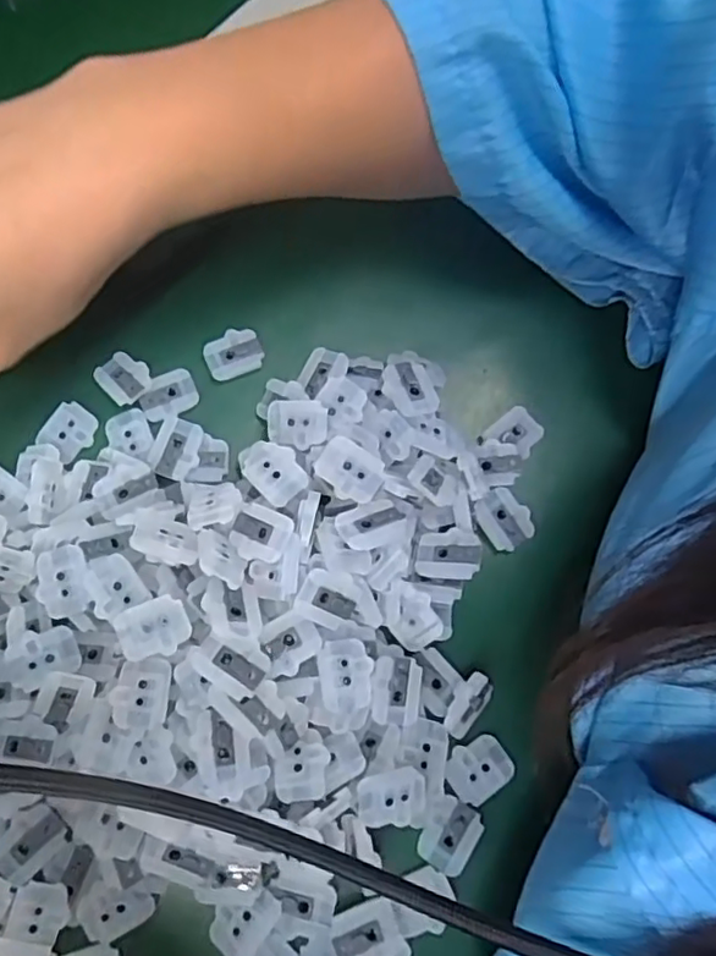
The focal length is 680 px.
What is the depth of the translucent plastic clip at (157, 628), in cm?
20.9
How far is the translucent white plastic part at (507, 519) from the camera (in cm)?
24.7
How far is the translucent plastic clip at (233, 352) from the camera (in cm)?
26.1
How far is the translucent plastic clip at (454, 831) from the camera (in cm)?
22.1
